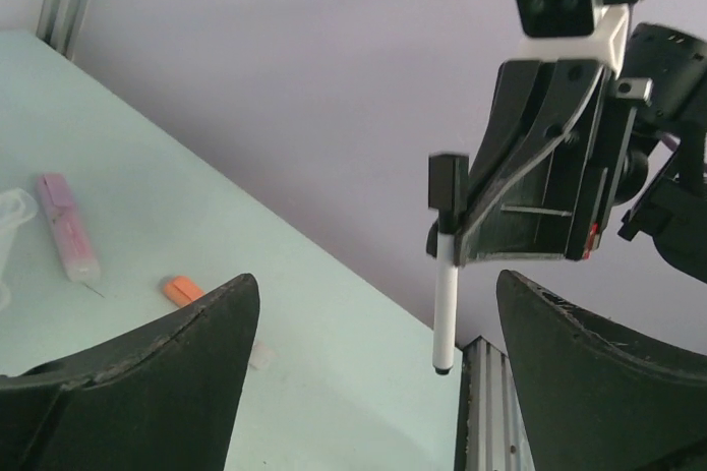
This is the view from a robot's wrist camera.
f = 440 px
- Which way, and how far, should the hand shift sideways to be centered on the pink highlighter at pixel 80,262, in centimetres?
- 24.7 centimetres left.
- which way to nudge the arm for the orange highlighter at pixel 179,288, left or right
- Left.
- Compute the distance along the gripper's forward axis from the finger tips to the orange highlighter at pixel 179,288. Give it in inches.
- About 5.1 inches.
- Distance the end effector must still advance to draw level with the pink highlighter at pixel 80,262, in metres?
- About 0.126 metres.
